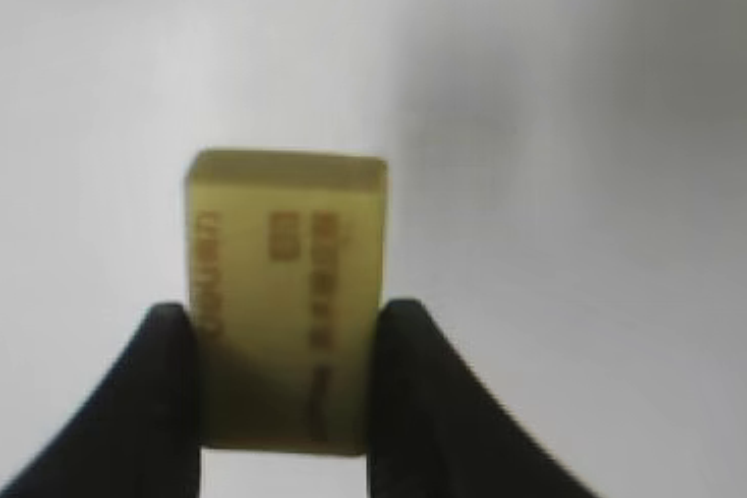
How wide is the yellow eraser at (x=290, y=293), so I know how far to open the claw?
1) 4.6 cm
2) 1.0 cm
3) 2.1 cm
3) 2.1 cm
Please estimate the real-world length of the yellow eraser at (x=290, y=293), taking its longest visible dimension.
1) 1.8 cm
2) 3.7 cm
2) 3.7 cm
